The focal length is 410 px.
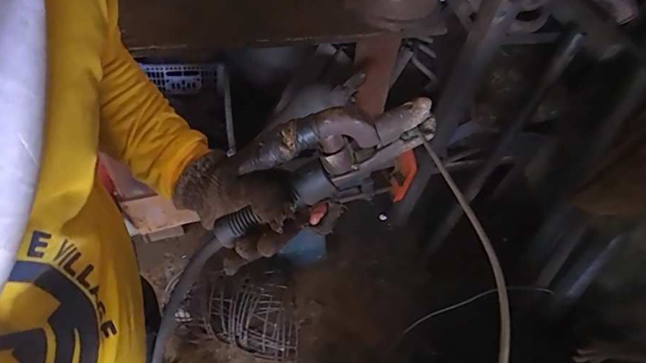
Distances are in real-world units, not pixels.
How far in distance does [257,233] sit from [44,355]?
0.585 feet

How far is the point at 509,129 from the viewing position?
3.581ft

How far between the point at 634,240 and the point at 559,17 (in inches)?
22.30

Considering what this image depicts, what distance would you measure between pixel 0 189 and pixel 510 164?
4.495 ft

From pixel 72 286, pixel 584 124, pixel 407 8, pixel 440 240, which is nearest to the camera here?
pixel 72 286

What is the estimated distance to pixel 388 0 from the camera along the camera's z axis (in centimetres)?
81.7

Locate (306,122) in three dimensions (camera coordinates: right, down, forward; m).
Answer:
(-0.014, -0.049, 0.333)

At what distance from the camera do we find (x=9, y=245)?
0.167 meters

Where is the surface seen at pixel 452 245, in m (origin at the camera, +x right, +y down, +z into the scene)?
(0.411, 0.204, 1.314)

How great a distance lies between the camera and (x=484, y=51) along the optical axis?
863 mm

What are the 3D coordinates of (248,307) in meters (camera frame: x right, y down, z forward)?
(-0.209, 0.349, 1.132)

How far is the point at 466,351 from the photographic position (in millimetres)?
1135

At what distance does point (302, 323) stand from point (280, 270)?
0.185 meters

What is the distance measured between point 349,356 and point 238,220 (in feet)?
3.051

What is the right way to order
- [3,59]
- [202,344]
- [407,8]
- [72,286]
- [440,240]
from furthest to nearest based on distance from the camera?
[440,240] > [202,344] > [407,8] > [72,286] > [3,59]

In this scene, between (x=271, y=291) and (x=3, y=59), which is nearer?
(x=3, y=59)

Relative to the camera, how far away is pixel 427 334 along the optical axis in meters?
1.189

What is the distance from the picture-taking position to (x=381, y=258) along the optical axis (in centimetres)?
137.1

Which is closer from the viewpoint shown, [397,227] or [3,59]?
[3,59]

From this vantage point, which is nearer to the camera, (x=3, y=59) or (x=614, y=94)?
(x=3, y=59)

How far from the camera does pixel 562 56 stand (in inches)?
34.08

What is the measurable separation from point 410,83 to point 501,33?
1.485ft

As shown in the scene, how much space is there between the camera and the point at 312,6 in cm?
92.8
